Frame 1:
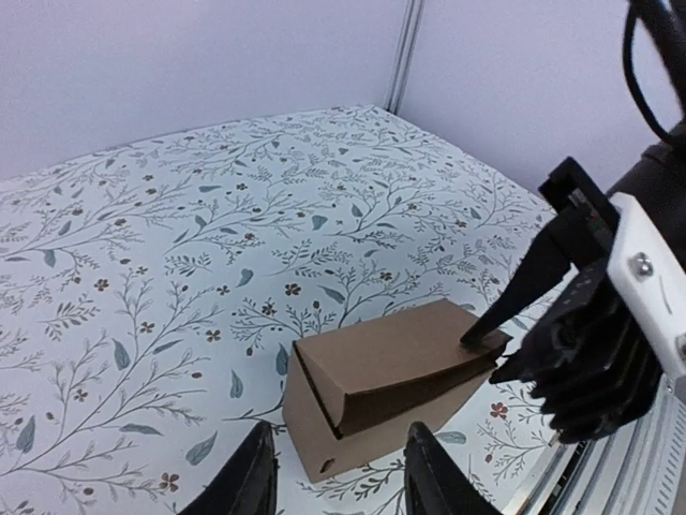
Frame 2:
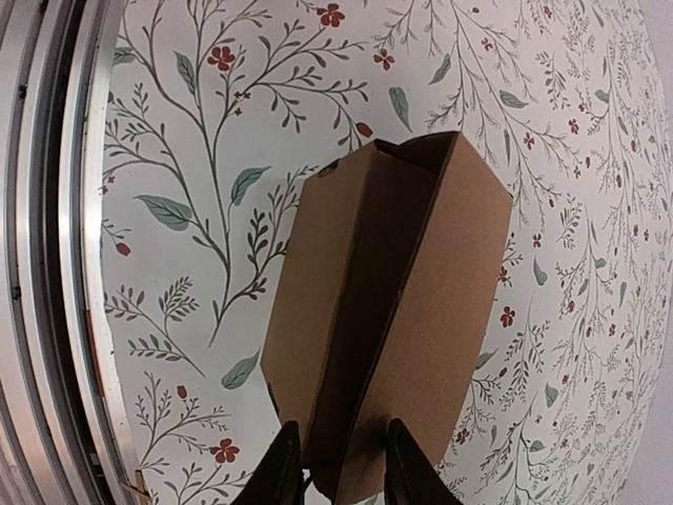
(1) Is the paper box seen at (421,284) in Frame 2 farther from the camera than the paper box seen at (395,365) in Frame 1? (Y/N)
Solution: N
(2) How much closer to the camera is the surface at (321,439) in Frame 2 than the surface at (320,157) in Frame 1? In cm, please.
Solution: 49.2 cm
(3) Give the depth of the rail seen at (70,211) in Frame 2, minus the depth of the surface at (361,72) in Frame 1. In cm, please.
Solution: -62.8 cm
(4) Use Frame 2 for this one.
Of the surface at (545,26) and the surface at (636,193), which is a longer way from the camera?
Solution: the surface at (636,193)
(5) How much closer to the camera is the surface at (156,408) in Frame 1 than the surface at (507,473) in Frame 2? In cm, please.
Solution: 4.6 cm
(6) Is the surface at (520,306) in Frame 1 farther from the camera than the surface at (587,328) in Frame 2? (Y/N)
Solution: N
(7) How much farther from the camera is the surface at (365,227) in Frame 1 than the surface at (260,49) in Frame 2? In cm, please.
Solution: 27.2 cm
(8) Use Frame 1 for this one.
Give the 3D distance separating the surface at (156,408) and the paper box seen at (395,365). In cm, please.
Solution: 19.0 cm
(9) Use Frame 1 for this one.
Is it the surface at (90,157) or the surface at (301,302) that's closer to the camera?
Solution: the surface at (301,302)
